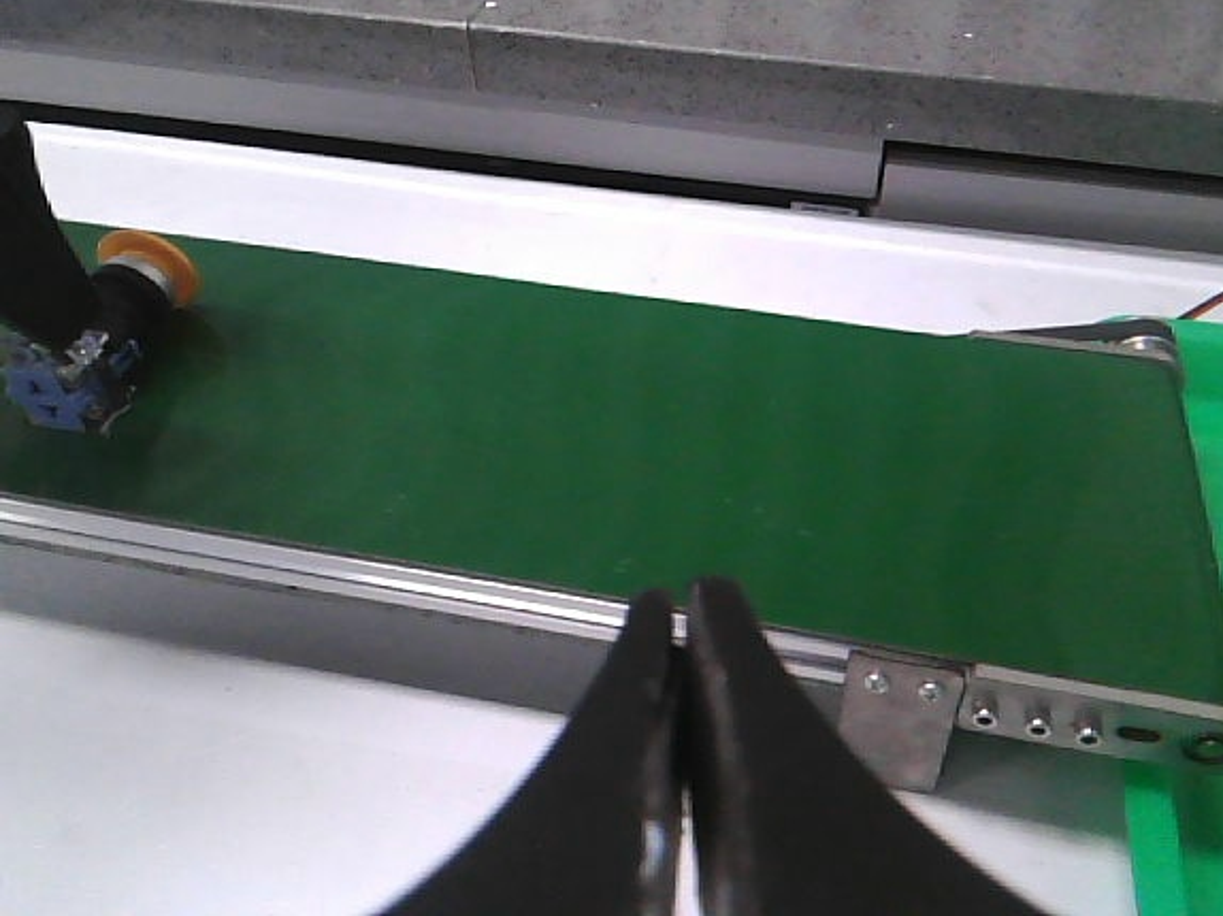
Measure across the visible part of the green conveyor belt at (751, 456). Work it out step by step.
Actual size ≈ 37.2 cm
Edge pixels: (160, 354), (1206, 535)
Size in the image = √((1206 - 160)² + (535 - 354)²) = 1062 px
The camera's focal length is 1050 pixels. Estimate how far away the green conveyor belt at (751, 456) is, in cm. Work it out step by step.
Distance = focal length · actual size / size in the image = 1050 · 37.2 / 1062 = 36.8 cm
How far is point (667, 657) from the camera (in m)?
0.094
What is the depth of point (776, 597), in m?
0.319
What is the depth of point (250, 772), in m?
0.349
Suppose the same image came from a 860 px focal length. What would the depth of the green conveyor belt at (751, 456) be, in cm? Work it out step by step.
Distance = focal length · actual size / size in the image = 860 · 37.2 / 1062 = 30.1 cm
